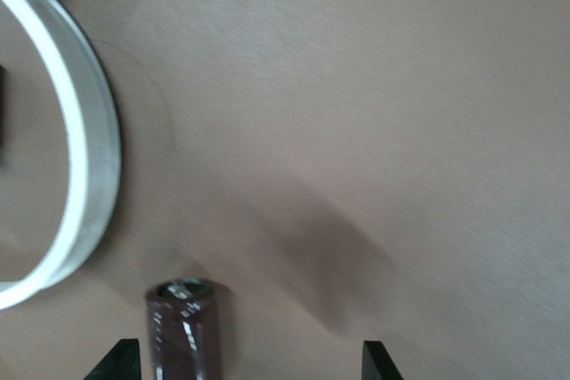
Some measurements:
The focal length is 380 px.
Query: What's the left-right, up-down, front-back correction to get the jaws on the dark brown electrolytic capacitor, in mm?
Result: 26 left, 7 up and 9 back
